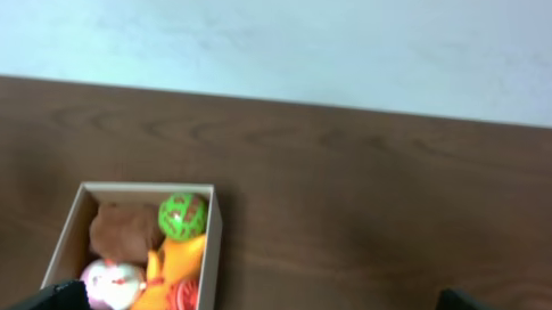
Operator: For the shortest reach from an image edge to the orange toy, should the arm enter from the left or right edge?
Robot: left
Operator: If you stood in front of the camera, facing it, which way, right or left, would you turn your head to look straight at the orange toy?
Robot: right
